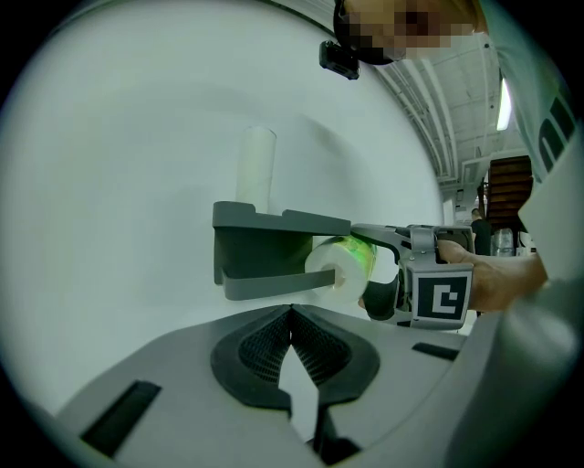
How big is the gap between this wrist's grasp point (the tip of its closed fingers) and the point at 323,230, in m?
0.077

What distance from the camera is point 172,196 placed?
151 millimetres

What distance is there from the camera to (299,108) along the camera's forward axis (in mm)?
264

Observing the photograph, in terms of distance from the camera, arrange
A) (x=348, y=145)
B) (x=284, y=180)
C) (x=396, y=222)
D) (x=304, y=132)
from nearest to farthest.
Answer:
(x=284, y=180) < (x=304, y=132) < (x=348, y=145) < (x=396, y=222)

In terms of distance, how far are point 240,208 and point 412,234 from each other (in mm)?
189

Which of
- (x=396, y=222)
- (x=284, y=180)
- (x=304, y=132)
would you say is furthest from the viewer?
(x=396, y=222)

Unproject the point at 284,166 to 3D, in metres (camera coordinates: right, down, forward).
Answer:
(-0.015, -0.126, 0.237)

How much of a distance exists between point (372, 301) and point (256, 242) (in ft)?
0.608

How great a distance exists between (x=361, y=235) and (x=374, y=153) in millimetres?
427

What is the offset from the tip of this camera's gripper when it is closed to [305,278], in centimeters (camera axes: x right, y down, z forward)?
(0.6, -0.5, 4.0)

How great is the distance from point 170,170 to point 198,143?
0.061 meters

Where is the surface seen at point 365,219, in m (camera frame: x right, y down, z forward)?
(0.200, -0.043, 0.351)

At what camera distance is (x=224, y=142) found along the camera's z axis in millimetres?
186

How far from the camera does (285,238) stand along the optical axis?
0.762 feet

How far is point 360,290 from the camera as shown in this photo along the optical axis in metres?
0.158

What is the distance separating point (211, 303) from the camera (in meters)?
0.170

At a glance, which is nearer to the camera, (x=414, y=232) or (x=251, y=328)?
(x=251, y=328)

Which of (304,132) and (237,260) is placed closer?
(237,260)

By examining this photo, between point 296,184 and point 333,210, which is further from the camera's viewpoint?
point 333,210

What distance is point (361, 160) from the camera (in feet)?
1.202

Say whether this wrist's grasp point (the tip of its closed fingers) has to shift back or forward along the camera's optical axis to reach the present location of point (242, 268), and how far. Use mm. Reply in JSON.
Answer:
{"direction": "forward", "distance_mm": 86}

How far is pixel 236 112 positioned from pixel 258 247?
0.820 ft

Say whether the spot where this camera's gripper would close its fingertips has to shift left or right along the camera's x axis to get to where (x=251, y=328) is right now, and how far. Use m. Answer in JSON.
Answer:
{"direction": "left", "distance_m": 0.031}

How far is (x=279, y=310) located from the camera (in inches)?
3.73

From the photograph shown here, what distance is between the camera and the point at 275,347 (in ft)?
0.266

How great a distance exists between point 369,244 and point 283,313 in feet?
0.537

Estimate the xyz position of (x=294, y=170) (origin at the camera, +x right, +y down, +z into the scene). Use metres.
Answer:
(0.004, -0.123, 0.247)
